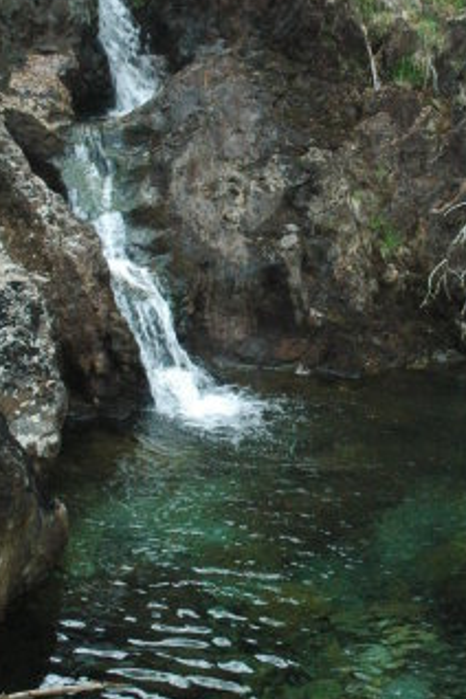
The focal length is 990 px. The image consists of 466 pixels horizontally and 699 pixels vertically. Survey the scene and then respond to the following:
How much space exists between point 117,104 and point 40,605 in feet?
30.3

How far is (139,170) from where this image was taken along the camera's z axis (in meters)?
13.0

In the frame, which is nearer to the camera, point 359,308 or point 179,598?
point 179,598

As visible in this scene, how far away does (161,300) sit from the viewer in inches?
474

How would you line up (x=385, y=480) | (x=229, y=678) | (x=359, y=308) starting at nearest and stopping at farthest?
(x=229, y=678)
(x=385, y=480)
(x=359, y=308)

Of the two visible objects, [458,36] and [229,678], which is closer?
[229,678]

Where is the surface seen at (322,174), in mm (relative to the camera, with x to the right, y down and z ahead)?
(1197, -2356, 13177)

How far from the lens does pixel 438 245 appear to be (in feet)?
42.2

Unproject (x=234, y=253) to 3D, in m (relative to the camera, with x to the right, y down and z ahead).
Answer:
(0.02, -1.22, 12.60)

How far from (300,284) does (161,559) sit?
576 centimetres

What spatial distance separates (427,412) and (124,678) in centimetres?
584

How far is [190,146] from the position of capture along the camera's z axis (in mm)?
13203

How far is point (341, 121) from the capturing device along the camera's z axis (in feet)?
44.7

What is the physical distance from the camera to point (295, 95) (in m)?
13.9

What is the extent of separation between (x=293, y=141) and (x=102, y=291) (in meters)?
4.24

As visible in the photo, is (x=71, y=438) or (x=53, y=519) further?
(x=71, y=438)

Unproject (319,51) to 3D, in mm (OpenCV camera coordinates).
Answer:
(1251, -4319, 14025)

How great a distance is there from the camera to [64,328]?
1028 cm

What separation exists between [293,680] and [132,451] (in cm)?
392

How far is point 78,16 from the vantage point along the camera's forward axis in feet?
45.6

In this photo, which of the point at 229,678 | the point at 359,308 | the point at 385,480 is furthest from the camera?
the point at 359,308

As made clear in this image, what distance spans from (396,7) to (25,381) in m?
8.40

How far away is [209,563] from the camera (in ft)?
24.3
